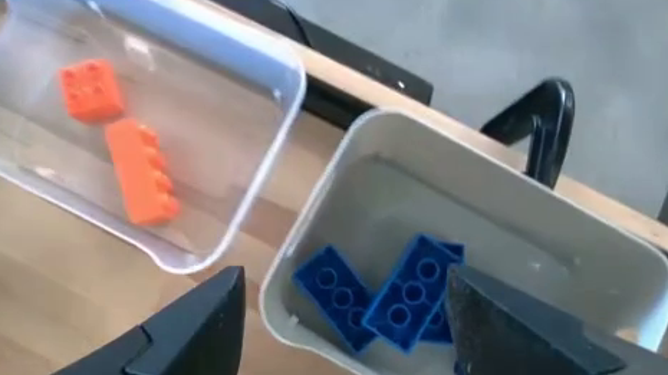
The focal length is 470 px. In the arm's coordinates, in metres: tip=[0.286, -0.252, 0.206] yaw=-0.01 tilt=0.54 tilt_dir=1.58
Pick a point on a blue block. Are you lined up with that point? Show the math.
Blue block: at (323, 276)
Spot straight below the gripper: (326, 288)
Gap right in the picture ≈ -0.002 m
Gap up in the picture ≈ 0.008 m
Picture right, in the arm's axes = (cos(yaw), sin(yaw)) = (cos(-0.01), sin(-0.01)) = (1.000, -0.010)
Picture up, in the arm's axes = (-sin(yaw), cos(yaw)) = (0.010, 1.000)
Move = gap right × picture right + gap up × picture up = -0.002 × (1.000, -0.010) + 0.008 × (0.010, 1.000) = (-0.002, 0.008) m
Target = tip + move = (0.286, -0.252) + (-0.002, 0.008) = (0.284, -0.244) m
Length of the move = √((-0.002)² + 0.008²) = 0.008 m
Lined up (within 0.02 m)? 0.008 < 0.02, so yes
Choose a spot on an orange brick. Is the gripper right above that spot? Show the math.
Orange brick: at (91, 94)
Spot straight below the gripper: (326, 288)
Gap right in the picture ≈ -0.156 m
Gap up in the picture ≈ 0.126 m
Picture right, in the arm's axes = (cos(yaw), sin(yaw)) = (cos(-0.01), sin(-0.01)) = (1.000, -0.010)
Picture up, in the arm's axes = (-sin(yaw), cos(yaw)) = (0.010, 1.000)
Move = gap right × picture right + gap up × picture up = -0.156 × (1.000, -0.010) + 0.126 × (0.010, 1.000) = (-0.155, 0.128) m
Target = tip + move = (0.286, -0.252) + (-0.155, 0.128) = (0.131, -0.124) m
Length of the move = √((-0.155)² + 0.128²) = 0.201 m
Lined up (within 0.02 m)? 0.201 ≥ 0.02, so no
